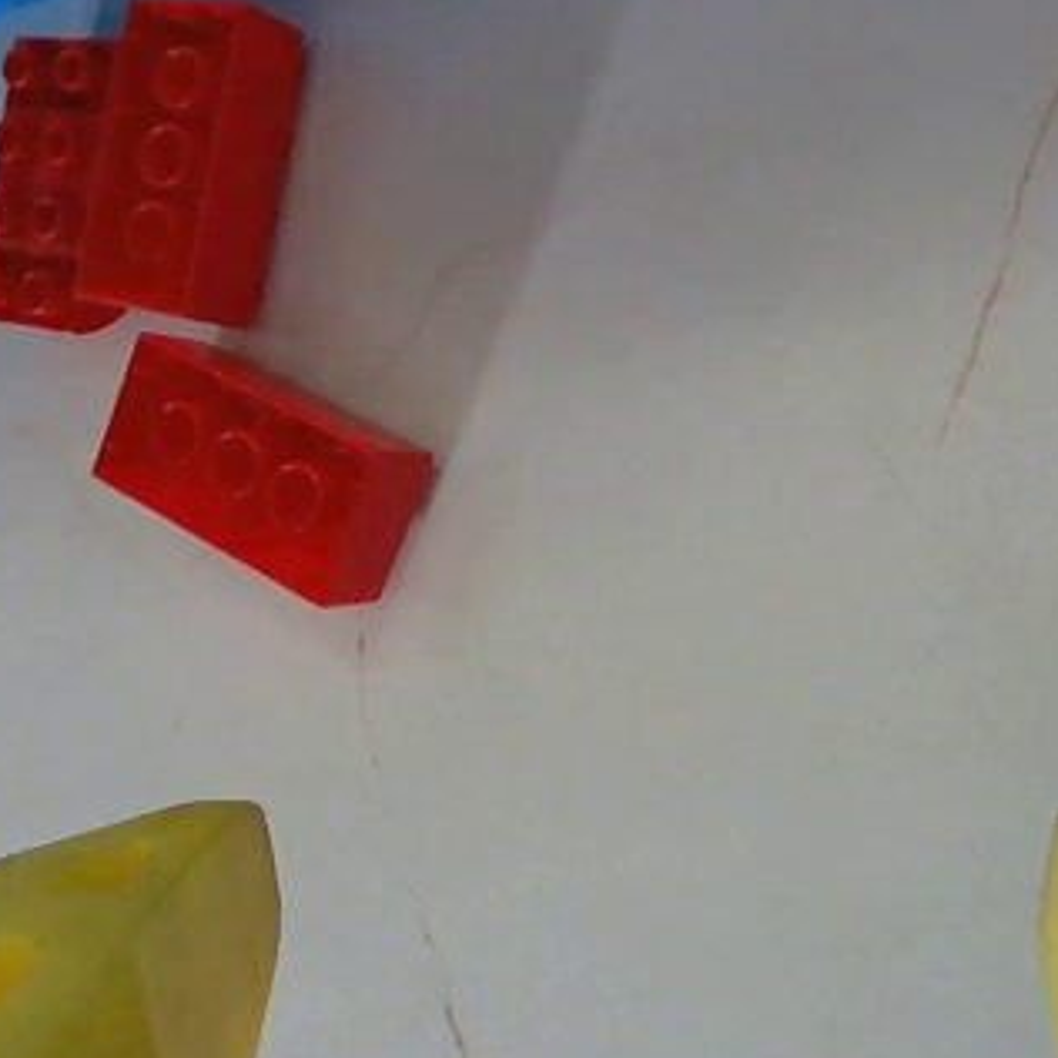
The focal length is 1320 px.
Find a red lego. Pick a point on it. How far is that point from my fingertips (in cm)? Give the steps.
Where the fingertips would meet: pixel (661, 869), depth: about 9.4 cm
Red lego: pixel (289, 483), depth: about 24.8 cm
Ahead = object depth - fingertip depth = 24.8 - 9.4 = 15.4 cm
Right of the fingertips: about -6.8 cm
Down from the fingertips: about -1.8 cm
Total distance = sqrt(ahead^2 + right^2 + down^2) = sqrt(15.4^2 + (-6.8)^2 + (-1.8)^2) = 16.9 cm
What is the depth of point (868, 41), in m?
0.229
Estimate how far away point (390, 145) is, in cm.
26.9
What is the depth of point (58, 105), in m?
0.282
